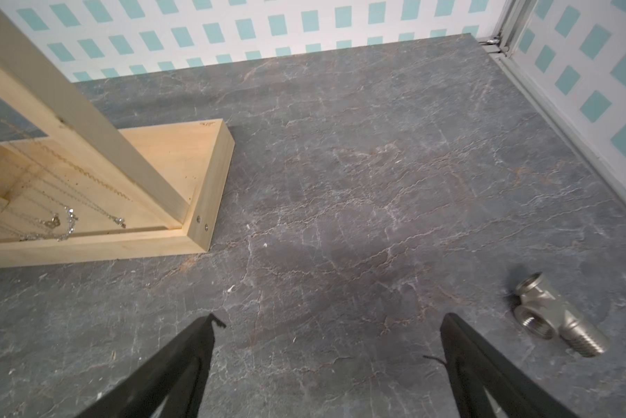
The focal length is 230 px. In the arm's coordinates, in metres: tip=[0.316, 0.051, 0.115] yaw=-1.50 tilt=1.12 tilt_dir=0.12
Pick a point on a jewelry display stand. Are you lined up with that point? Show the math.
Jewelry display stand: at (98, 170)
Going straight down, the gripper lands at: (340, 363)
Offset right in the picture ≈ -0.159 m
Offset up in the picture ≈ 0.093 m
Picture right, in the arm's axes = (cos(yaw), sin(yaw)) = (cos(-1.50), sin(-1.50)) = (0.071, -0.997)
Picture up, in the arm's axes = (-sin(yaw), cos(yaw)) = (0.997, 0.071)
Move = offset right × picture right + offset up × picture up = -0.159 × (0.071, -0.997) + 0.093 × (0.997, 0.071) = (0.081, 0.165) m
Target = tip + move = (0.316, 0.051) + (0.081, 0.165) = (0.397, 0.216) m
Distance to move = √(0.081² + 0.165²) = 0.184 m
Lined up (within 0.02 m)? 0.184 ≥ 0.02, so no
